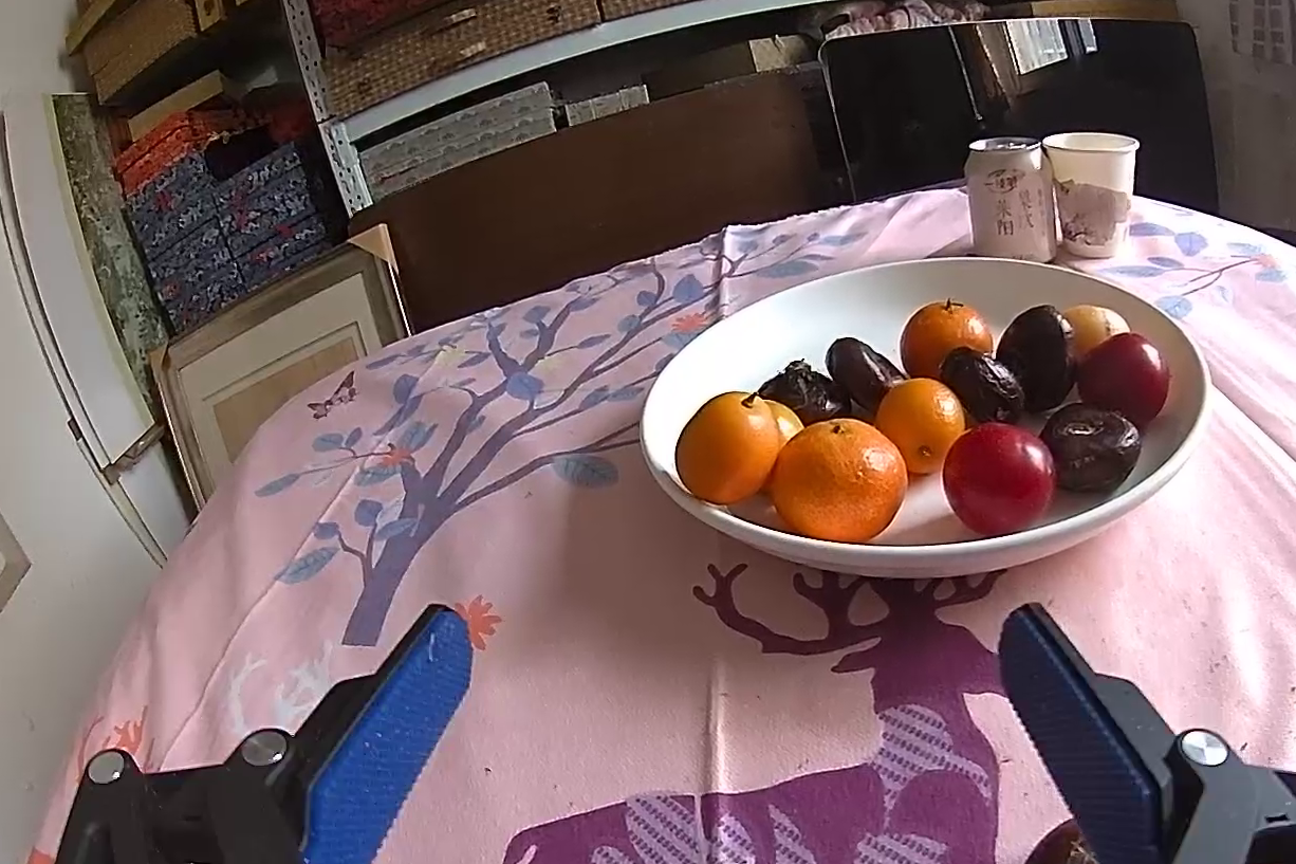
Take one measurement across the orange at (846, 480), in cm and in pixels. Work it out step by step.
True span ~ 4.4 cm
Edges: (775, 468), (905, 491)
Span in the image = sqrt((905 - 775)**2 + (491 - 468)**2) = 132 px
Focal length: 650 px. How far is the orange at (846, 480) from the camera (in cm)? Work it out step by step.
Distance = focal length * true span / span in the image = 650 * 4.4 / 132 = 21.7 cm
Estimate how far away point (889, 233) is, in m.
0.546
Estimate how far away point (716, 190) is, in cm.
115.1
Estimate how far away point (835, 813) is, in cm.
15.3
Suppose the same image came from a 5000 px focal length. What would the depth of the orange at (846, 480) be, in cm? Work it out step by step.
Distance = focal length * true span / span in the image = 5000 * 4.4 / 132 = 166.7 cm
